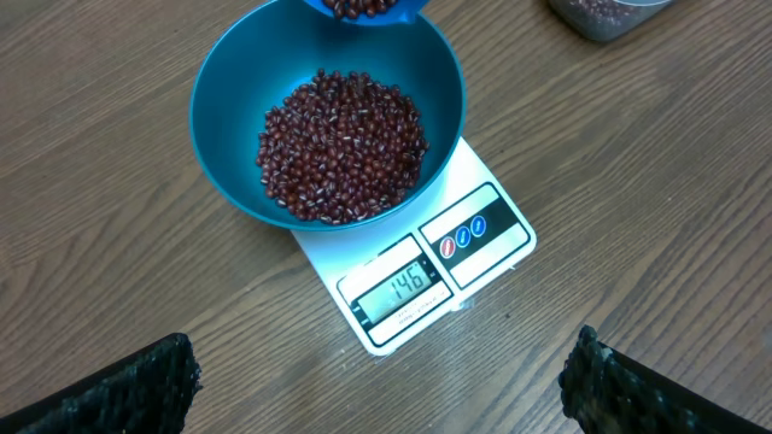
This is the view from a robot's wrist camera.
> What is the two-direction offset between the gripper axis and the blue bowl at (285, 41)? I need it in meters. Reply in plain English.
Aligning the claw with the blue bowl at (285, 41) in the end effector's frame takes 0.07 meters left and 0.06 meters up.
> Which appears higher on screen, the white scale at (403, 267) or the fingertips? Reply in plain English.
The white scale at (403, 267) is higher in the photo.
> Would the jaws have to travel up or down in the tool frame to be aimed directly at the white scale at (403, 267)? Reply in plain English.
In the end effector's frame, the vertical direction toward the white scale at (403, 267) is down.
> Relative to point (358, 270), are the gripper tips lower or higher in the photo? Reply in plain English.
In the photo, the gripper tips appear lower than point (358, 270).
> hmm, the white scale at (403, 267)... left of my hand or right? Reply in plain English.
To bring the tool in line with the white scale at (403, 267), nudge it right.
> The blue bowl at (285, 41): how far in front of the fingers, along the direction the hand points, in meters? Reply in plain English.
Counting only the direction the gripper points, the blue bowl at (285, 41) is ahead of the jaw tips by 0.24 meters.
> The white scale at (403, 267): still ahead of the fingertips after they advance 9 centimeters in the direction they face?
Yep
